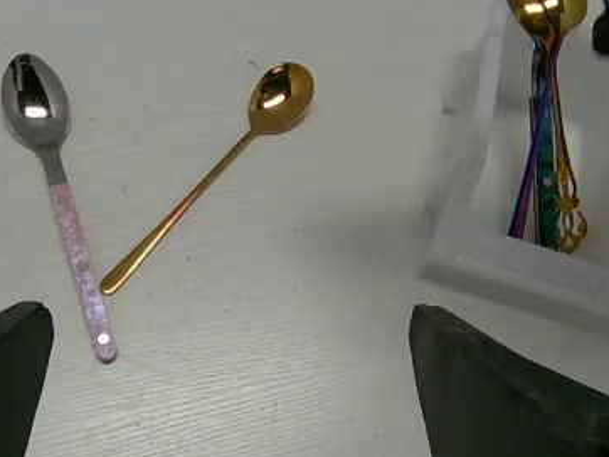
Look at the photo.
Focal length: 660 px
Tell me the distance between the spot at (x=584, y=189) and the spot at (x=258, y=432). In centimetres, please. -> 28.9
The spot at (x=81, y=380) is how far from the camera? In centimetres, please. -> 36.1
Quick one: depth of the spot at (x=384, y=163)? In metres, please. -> 0.471
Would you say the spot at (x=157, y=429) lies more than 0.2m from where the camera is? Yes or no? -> Yes.
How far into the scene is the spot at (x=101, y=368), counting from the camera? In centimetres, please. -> 36.6
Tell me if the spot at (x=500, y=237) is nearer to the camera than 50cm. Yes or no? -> Yes.
